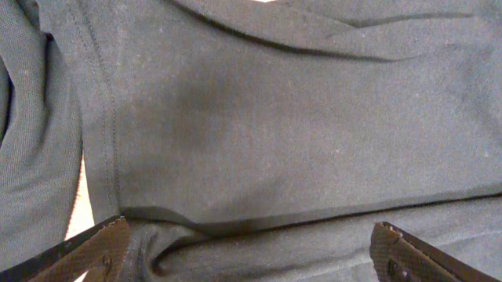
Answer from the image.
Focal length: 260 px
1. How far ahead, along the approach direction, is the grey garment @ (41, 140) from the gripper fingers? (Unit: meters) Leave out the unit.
0.071
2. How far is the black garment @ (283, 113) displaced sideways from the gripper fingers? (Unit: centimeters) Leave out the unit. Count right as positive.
2.3
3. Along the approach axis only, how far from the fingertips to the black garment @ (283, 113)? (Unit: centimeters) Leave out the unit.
10.3
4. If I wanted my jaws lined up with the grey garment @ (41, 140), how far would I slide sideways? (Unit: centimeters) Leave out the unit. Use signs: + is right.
-13.1
